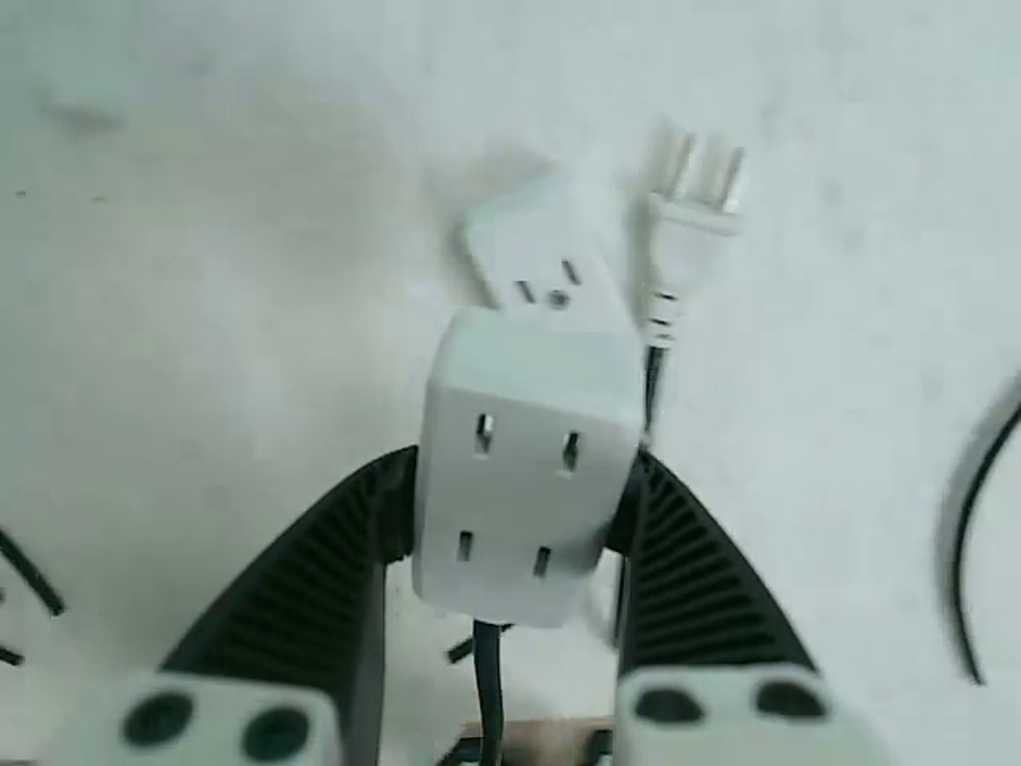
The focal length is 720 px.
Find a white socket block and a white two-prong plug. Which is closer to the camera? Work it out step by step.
White socket block: at (533, 406), depth ≈ 10.9 cm
White two-prong plug: at (693, 211), depth ≈ 18.6 cm
Depths: 10.9 < 18.6
Answer: white socket block
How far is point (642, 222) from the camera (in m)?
0.19
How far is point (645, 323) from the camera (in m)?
0.20
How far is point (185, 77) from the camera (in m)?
0.18
